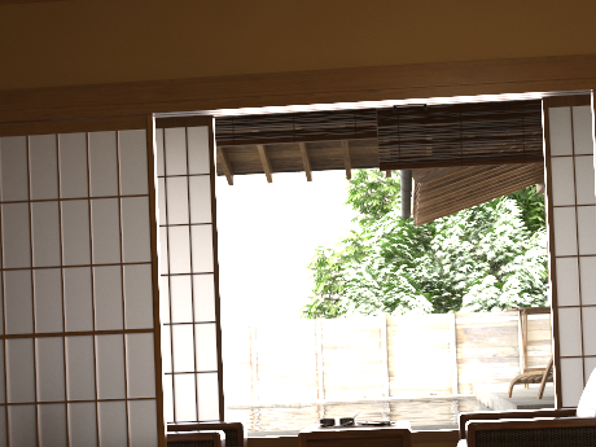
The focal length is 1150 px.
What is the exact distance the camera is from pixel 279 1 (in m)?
5.07

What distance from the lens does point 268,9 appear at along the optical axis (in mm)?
5072

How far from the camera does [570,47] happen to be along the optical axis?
493 centimetres

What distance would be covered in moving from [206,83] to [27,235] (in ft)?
13.4

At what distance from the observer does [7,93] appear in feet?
16.8

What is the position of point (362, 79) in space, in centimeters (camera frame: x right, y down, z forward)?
(28, -61, 498)

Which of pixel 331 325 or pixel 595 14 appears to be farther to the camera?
pixel 331 325

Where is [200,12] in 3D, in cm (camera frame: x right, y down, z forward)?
(-42, -91, 510)

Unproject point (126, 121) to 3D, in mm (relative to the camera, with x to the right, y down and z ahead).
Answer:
(-748, -442, 5107)

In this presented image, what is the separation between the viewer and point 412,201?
10773mm

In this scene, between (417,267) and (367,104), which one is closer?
(367,104)

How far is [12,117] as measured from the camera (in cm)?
512

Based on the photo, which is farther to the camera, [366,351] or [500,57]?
[366,351]

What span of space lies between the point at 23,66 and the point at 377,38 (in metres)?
1.55

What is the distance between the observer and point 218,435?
5.24 metres

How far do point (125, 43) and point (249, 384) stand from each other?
7976 millimetres

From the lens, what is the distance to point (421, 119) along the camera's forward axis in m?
6.72

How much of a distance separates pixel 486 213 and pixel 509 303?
6.22 feet

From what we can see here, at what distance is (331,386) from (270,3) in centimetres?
801

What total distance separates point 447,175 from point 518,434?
155 inches

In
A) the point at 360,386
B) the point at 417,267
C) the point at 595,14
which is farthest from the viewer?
the point at 417,267

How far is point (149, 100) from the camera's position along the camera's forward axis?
16.6 feet

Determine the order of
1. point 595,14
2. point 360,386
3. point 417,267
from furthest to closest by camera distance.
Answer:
point 417,267 → point 360,386 → point 595,14
